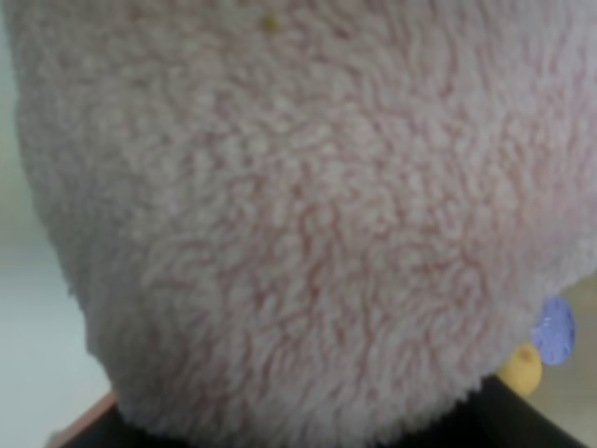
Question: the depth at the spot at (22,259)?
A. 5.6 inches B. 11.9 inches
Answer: B.

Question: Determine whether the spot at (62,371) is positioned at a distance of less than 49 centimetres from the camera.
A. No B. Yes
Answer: B.

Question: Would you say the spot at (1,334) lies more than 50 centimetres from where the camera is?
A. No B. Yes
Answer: A.

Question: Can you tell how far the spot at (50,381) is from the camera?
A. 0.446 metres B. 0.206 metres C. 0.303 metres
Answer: C.

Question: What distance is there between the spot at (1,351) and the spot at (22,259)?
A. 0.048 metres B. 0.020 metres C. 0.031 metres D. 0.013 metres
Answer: A.

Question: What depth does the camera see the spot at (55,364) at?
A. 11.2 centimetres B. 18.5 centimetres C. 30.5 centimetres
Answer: C.

